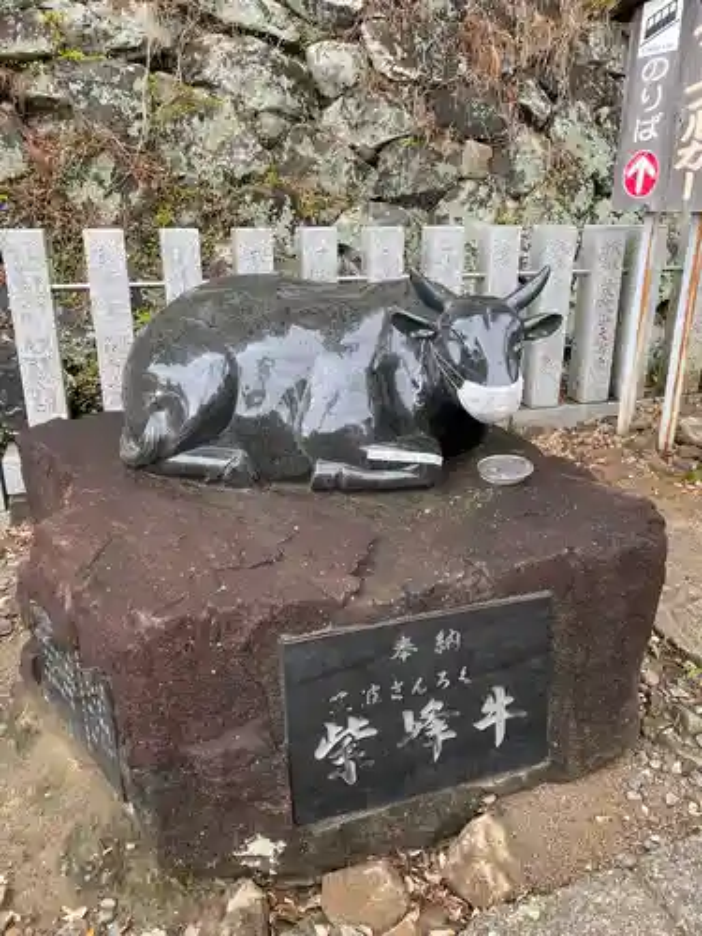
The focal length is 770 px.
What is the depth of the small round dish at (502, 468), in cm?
284.7
